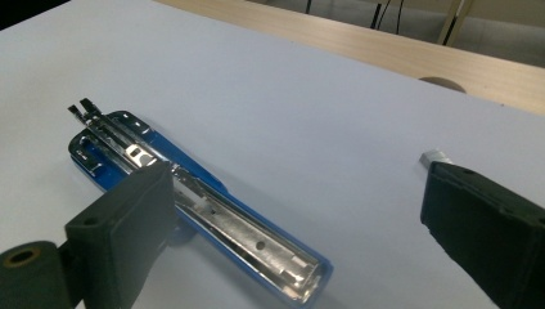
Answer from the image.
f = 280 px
Prompt: Which of these is closer to the viewer: the point at (x=264, y=75) or the point at (x=375, y=236)?
Response: The point at (x=375, y=236).

Prompt: How far is the point at (x=415, y=53) located from the white tabletop at (x=289, y=110), in cm?
Response: 17.7 cm.

Prompt: Can you tell how far the white tabletop at (x=289, y=110) is from the camera, in cm?
Response: 23.7 cm.

Prompt: The point at (x=216, y=287) and the point at (x=21, y=133): which is further from the camera?
Response: The point at (x=21, y=133).

Prompt: How much distance lies between the point at (x=375, y=236) and the point at (x=264, y=75), point to point, in cm?
Response: 17.9 cm.

Prompt: For this image, is the point at (x=75, y=23) less than 18 cm away from the camera?
Response: No.

Prompt: How far away does the point at (x=230, y=106) sit from the point where this was shot, in cm?
Response: 24.8 cm.

